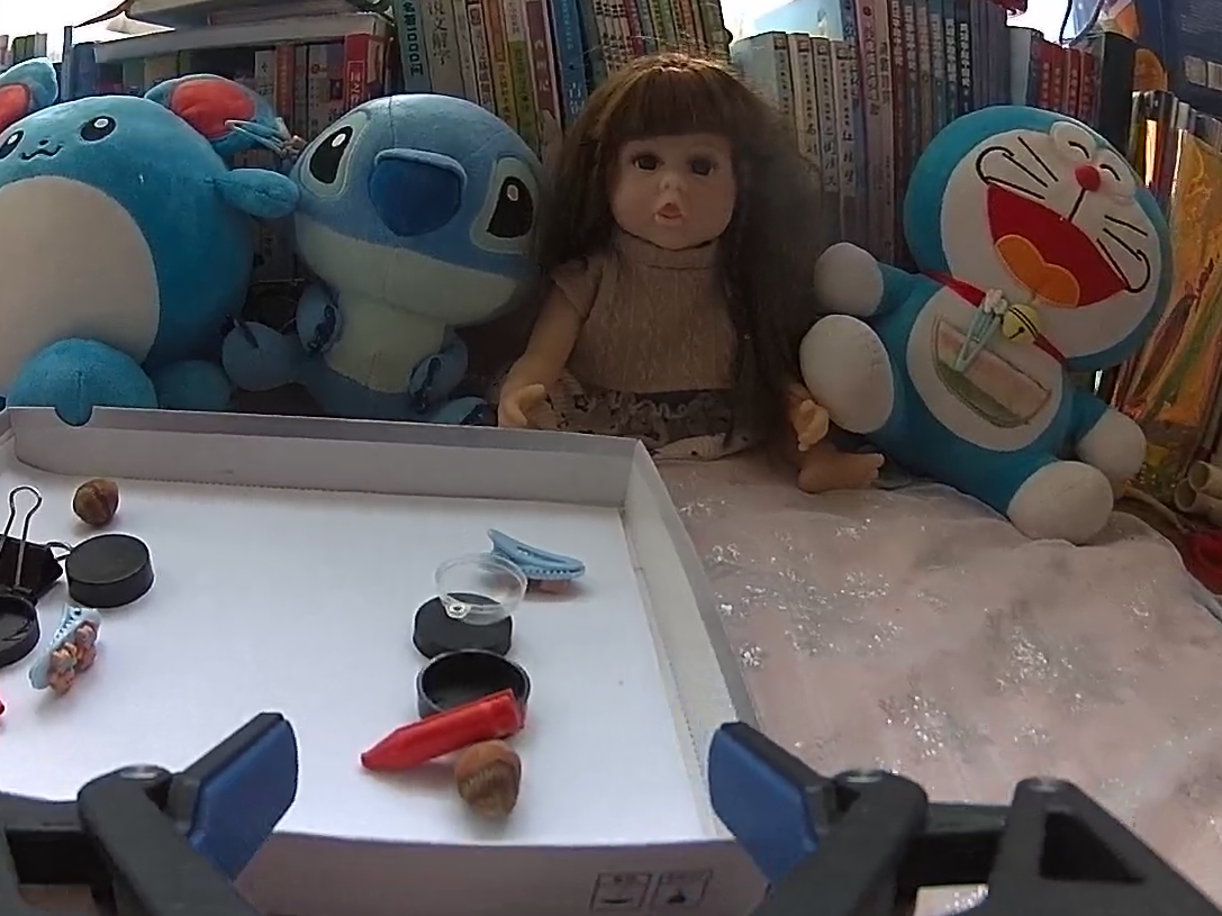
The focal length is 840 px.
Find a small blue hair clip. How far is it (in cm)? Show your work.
Position in the image: (535, 564)
Edge pixels: (491, 548), (577, 578)
Span in pixels = √((577 - 491)² + (578 - 548)²) = 91 px
True span ≈ 3.4 cm
Distance = focal length · true span / span in pixels = 840 · 3.4 / 91 = 31.4 cm
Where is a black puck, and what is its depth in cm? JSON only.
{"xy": [105, 569], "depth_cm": 28.0}
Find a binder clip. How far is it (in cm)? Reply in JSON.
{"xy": [17, 569], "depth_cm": 27.3}
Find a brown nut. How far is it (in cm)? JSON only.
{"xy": [486, 772], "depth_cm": 21.3}
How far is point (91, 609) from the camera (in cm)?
25.3
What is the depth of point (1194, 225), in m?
0.407
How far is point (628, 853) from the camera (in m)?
0.168
